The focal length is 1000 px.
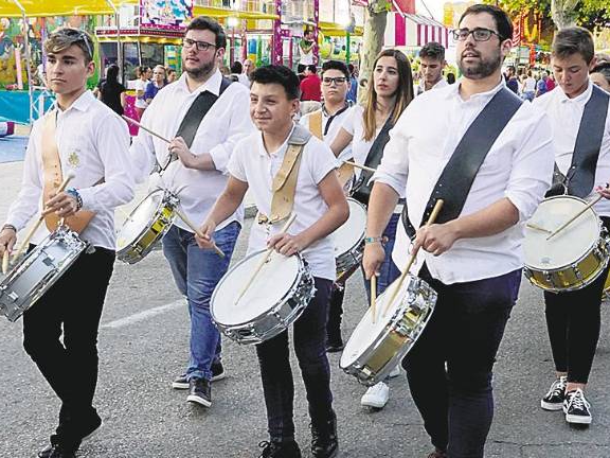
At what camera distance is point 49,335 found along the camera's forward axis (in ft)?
13.5

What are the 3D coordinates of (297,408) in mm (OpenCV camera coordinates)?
(-40, 899, 5019)

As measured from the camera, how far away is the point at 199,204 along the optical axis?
5068 mm

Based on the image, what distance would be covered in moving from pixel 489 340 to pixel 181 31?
64.8 feet

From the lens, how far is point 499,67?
3.45 m

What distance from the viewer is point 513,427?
4774mm

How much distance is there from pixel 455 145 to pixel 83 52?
5.39 ft

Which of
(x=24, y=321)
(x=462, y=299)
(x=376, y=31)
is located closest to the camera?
(x=462, y=299)

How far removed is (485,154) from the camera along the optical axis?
131 inches

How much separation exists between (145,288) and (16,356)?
6.56ft

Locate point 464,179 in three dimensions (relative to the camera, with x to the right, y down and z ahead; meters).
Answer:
(0.53, -0.16, 3.34)

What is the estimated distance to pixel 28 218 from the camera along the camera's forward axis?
427cm

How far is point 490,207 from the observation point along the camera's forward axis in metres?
3.29

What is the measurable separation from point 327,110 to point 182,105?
55.2 inches

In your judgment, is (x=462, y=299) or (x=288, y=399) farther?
(x=288, y=399)

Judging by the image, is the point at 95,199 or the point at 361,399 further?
the point at 361,399

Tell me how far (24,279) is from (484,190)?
1739 mm

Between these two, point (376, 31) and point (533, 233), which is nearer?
point (533, 233)

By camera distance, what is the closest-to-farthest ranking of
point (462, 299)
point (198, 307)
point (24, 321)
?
1. point (462, 299)
2. point (24, 321)
3. point (198, 307)

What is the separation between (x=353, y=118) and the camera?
595 centimetres

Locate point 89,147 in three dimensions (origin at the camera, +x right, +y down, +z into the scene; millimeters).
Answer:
(-883, -332, 4102)

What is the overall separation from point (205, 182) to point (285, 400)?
1.38 metres

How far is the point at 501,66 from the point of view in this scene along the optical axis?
347 centimetres
